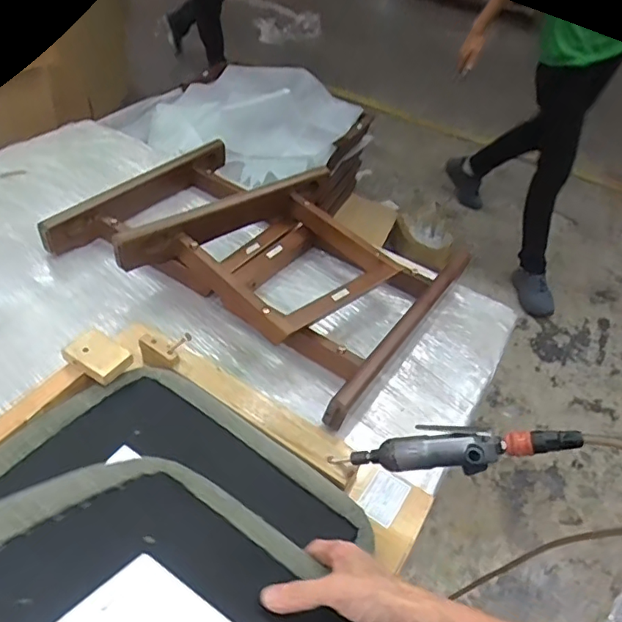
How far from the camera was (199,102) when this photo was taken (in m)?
1.76

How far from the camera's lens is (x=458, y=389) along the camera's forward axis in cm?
88.5

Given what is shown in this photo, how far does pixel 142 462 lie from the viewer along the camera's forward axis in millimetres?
526

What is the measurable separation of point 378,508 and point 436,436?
0.14 m

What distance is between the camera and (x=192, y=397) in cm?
71.7

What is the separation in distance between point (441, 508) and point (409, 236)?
3.475ft

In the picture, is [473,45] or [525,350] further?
[525,350]

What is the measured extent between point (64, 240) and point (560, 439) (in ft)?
2.82

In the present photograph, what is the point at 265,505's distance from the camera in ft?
2.13

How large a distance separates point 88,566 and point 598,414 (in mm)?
1966

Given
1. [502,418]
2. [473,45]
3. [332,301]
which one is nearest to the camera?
[332,301]

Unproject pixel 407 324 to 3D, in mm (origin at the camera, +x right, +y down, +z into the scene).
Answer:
(158, 22, 871)

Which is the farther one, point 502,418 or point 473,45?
point 502,418

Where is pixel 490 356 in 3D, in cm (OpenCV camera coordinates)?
(31.7, 8.0, 93.9)

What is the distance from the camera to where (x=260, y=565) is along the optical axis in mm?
467

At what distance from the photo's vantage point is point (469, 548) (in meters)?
1.47

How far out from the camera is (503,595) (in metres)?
1.39

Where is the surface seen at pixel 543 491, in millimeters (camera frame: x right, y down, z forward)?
(703, 545, 1610)

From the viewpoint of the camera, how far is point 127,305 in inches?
35.23

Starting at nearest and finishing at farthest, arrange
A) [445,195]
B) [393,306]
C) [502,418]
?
[393,306] → [502,418] → [445,195]

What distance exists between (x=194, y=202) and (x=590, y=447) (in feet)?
4.93

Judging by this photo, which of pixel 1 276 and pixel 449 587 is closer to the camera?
pixel 1 276

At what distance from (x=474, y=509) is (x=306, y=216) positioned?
102.4cm
